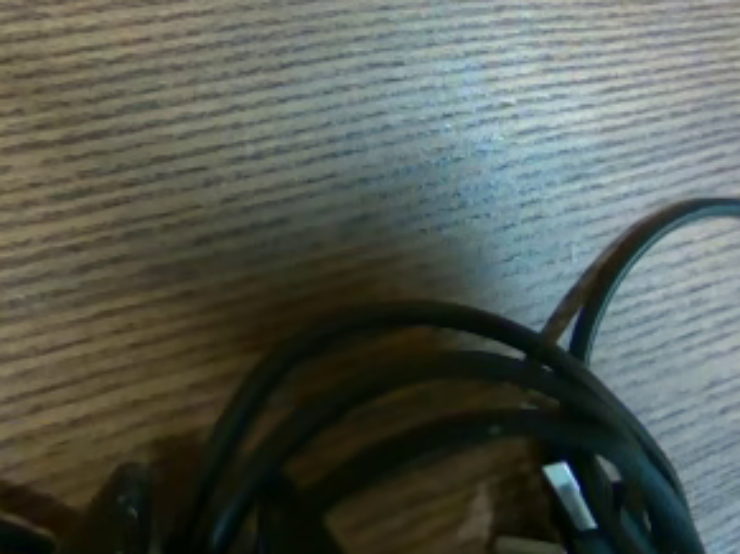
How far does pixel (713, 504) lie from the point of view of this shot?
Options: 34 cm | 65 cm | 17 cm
17 cm
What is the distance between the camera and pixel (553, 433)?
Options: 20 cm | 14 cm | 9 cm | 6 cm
14 cm
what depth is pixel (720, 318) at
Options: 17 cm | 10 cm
17 cm
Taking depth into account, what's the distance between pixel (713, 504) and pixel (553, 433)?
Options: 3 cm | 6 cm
6 cm
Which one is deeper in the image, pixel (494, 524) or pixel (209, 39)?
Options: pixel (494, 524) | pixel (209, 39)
pixel (494, 524)
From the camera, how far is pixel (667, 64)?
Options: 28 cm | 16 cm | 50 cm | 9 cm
16 cm
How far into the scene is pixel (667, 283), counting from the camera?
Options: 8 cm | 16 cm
16 cm
